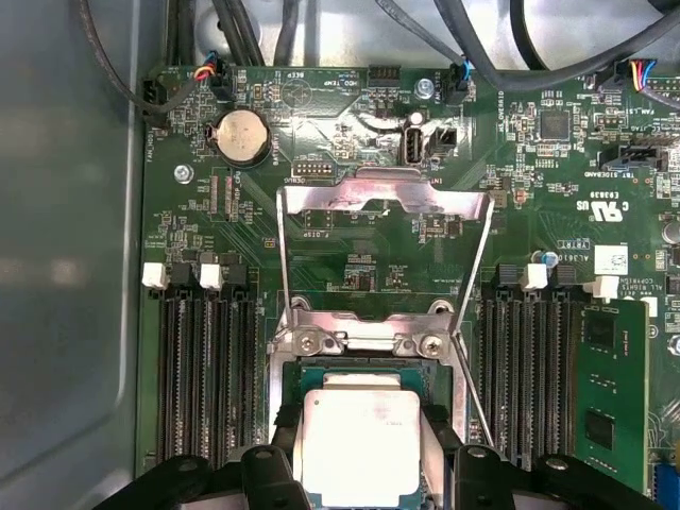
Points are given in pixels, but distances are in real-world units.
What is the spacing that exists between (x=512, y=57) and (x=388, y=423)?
159mm

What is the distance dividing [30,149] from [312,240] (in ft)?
0.305

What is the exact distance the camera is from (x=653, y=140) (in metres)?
0.163

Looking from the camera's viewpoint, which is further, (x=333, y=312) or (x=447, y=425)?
(x=333, y=312)

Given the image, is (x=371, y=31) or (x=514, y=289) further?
(x=371, y=31)

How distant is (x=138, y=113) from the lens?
6.42 inches

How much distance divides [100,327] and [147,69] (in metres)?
0.102

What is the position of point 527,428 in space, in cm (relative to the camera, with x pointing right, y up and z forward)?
(7.3, -6.4, 16.0)

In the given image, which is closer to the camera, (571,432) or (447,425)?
(447,425)

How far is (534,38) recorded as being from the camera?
0.592 feet

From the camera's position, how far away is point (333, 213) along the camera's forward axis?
16.5 cm

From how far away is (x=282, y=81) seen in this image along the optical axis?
167 mm

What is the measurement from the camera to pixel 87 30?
0.129 m

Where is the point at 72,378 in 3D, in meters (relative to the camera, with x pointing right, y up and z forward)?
(-0.082, -0.037, 0.130)

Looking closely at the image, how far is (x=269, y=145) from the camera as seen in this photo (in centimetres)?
16.4

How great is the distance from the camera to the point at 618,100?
0.543 ft

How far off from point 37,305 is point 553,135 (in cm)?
18.5

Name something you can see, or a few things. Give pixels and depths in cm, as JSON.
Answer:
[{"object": "cpu cover", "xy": [351, 197], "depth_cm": 11.8}, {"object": "coin battery", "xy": [239, 136], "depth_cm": 16.1}, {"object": "circuit board", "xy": [319, 138], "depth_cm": 16.6}]
